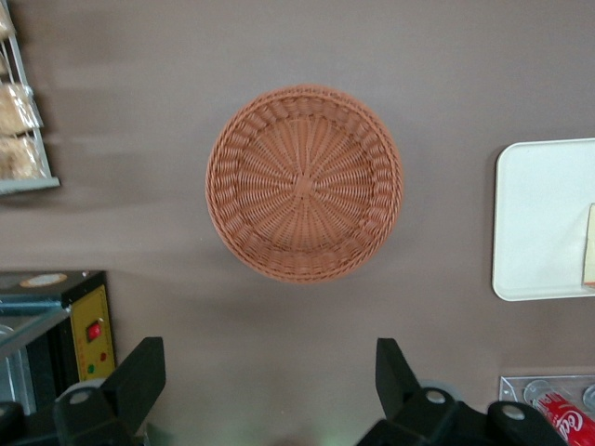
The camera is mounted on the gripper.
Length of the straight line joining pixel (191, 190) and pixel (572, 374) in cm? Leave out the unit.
74.8
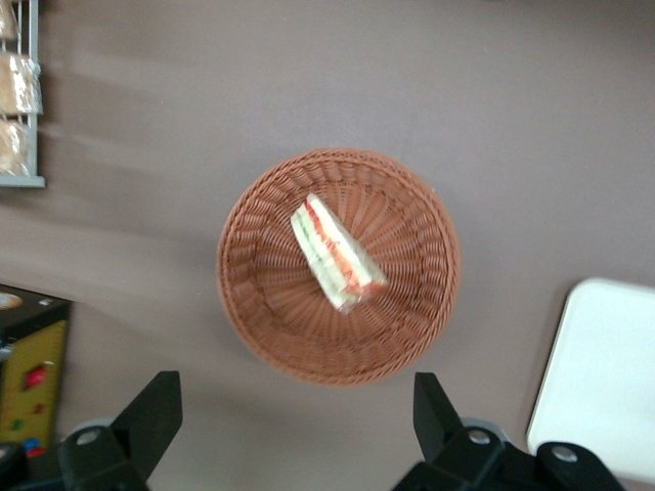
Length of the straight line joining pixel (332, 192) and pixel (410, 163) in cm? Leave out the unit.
11.0
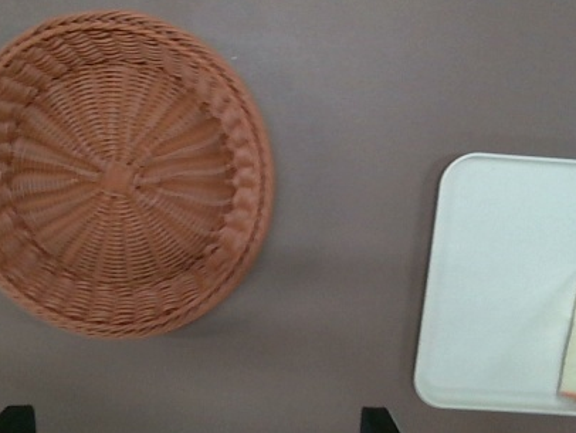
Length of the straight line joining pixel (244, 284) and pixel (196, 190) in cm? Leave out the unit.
10.9
